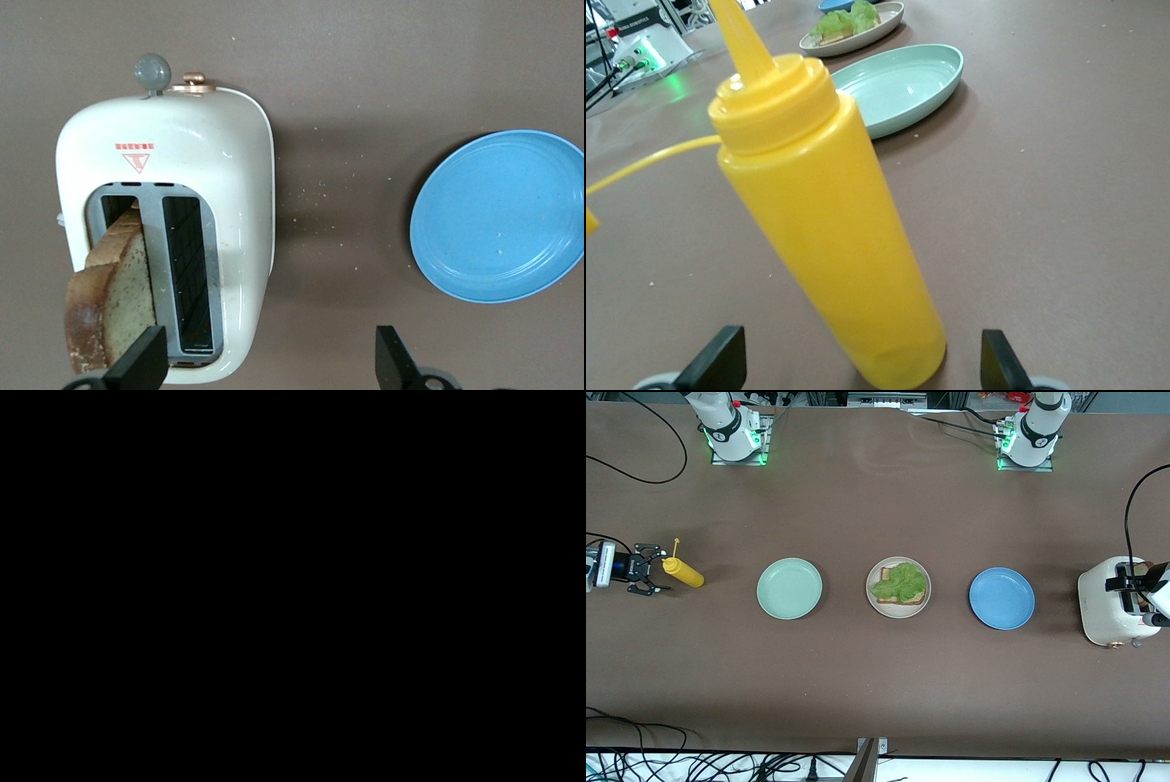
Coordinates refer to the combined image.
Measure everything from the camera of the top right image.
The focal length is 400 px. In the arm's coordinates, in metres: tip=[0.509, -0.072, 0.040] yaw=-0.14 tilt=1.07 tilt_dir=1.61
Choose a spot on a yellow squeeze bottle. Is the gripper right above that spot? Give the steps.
Yellow squeeze bottle: pixel (824, 226)
Going straight down, the gripper lands at: (867, 337)
Offset right in the picture ≈ 0.009 m (measured parallel to the ground, though from here the point appears left of the landing spot)
Offset up in the picture ≈ -0.001 m
Picture right, in the arm's axes = (cos(yaw), sin(yaw)) = (cos(-0.14), sin(-0.14)) = (0.990, -0.140)
Picture up, in the arm's axes = (-sin(yaw), cos(yaw)) = (0.140, 0.990)
Move = offset right · picture right + offset up · picture up = 0.009 · (0.990, -0.140) + (-0.001) · (0.140, 0.990) = (0.009, -0.002) m
Target = tip + move = (0.509, -0.072) + (0.009, -0.002) = (0.518, -0.074) m
Distance to move = √(0.009² + (-0.002)²) = 0.009 m
Lined up (within 0.02 m)? 0.009 < 0.02, so yes
